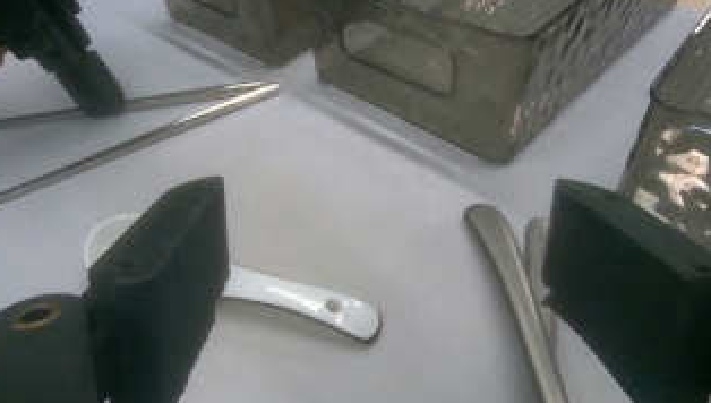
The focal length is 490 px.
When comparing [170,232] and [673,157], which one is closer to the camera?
[170,232]

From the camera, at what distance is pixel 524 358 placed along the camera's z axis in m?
0.194

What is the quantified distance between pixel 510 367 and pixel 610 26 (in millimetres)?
211

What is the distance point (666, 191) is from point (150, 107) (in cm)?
30.3

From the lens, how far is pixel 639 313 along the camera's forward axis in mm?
77

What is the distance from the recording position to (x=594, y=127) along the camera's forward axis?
0.946 ft

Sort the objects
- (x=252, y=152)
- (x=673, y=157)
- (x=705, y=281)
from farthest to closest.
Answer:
(x=252, y=152), (x=673, y=157), (x=705, y=281)

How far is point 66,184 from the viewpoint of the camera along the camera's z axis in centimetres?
28.3

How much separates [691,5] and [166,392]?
462 millimetres

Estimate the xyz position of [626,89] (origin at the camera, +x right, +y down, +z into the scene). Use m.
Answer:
(0.171, -0.071, 0.312)

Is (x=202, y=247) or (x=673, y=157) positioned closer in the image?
(x=202, y=247)

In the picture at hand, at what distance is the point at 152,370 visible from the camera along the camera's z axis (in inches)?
2.60

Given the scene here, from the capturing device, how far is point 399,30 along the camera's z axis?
259mm

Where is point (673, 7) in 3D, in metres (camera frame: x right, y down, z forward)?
(0.248, -0.151, 0.380)

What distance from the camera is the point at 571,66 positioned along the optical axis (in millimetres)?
271

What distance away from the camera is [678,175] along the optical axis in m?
0.189

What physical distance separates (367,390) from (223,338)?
64 mm

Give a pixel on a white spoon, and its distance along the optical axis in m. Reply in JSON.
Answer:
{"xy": [281, 295], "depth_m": 0.210}
